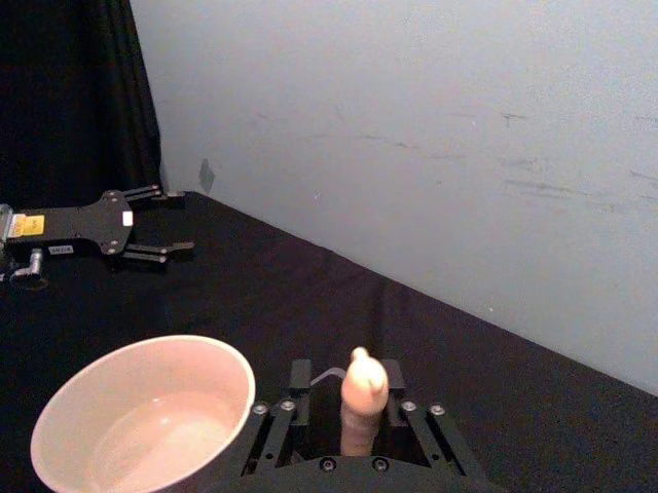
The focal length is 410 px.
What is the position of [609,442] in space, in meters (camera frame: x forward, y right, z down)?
(0.307, 0.216, 0.150)

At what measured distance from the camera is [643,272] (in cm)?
33.4

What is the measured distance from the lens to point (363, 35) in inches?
18.15

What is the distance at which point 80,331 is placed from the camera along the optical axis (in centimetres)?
43.8

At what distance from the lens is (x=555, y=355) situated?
0.39m

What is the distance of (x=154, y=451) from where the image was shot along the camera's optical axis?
28.4 cm

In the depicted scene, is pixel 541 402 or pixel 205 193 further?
pixel 205 193

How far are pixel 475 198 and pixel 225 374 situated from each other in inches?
11.79

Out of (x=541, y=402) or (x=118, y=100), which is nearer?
(x=541, y=402)

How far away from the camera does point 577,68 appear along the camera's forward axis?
0.32 metres

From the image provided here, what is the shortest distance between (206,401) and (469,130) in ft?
1.14

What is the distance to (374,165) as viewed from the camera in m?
0.51

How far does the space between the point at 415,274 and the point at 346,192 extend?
0.15 m

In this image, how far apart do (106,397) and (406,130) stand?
0.39 metres

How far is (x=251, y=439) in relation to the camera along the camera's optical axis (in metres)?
0.12

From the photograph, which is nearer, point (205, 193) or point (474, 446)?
point (474, 446)

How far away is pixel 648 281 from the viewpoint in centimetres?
33.3

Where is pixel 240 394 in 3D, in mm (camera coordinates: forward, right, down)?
(286, -61, 105)

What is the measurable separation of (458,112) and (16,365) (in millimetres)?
501

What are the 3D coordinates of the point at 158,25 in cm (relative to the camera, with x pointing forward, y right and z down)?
(79.3, -33.2, -43.9)

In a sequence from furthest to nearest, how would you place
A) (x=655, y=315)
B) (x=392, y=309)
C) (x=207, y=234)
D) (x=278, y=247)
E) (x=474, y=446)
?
(x=207, y=234) → (x=278, y=247) → (x=392, y=309) → (x=655, y=315) → (x=474, y=446)

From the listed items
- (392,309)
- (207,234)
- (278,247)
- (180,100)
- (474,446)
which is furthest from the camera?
(180,100)

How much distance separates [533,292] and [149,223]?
623 millimetres
